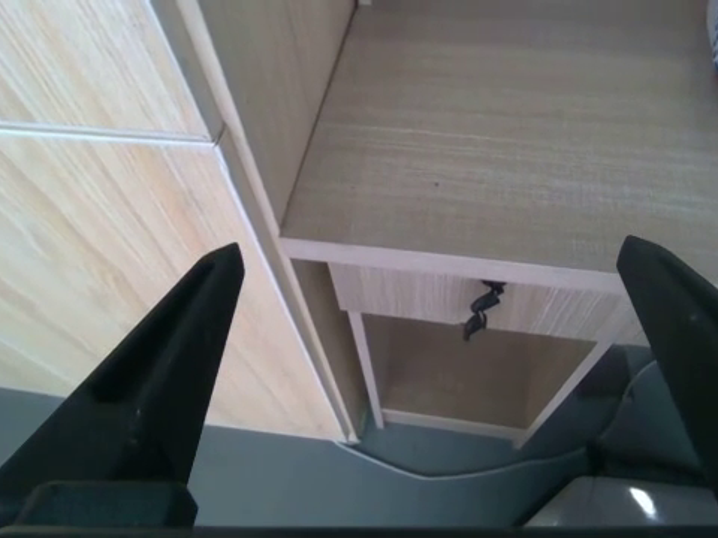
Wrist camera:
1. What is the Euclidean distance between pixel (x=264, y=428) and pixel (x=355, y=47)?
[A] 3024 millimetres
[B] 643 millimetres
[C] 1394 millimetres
B
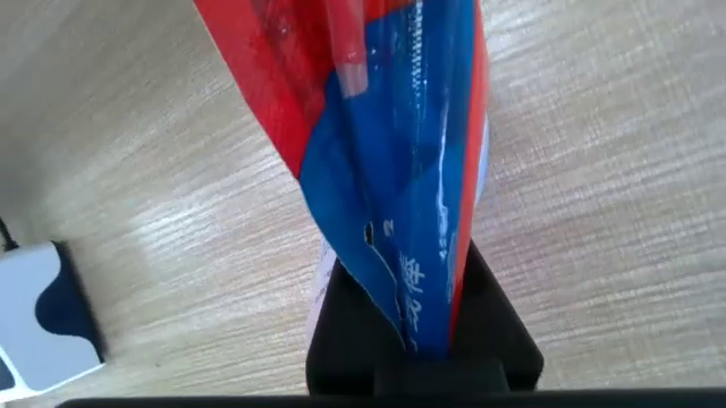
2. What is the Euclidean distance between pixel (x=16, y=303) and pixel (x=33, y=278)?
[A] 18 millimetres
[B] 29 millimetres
A
